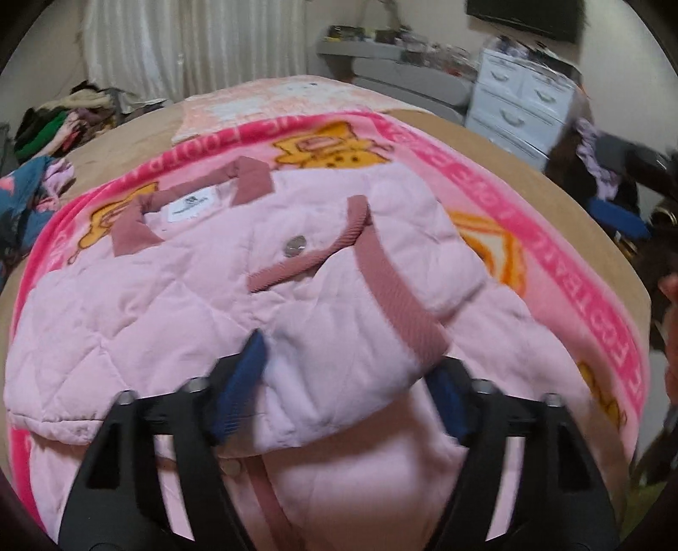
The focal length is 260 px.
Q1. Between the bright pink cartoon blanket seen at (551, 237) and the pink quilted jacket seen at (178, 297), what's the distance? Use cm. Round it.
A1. Roughly 48 centimetres in a straight line.

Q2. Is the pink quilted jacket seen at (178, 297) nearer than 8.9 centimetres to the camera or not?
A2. No.

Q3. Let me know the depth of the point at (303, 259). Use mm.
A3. I'd estimate 181 millimetres.

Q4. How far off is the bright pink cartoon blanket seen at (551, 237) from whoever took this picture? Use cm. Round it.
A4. About 31 centimetres.

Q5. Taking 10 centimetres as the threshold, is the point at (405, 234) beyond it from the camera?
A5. Yes.

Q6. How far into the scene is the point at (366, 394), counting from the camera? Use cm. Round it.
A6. The depth is 9 centimetres.

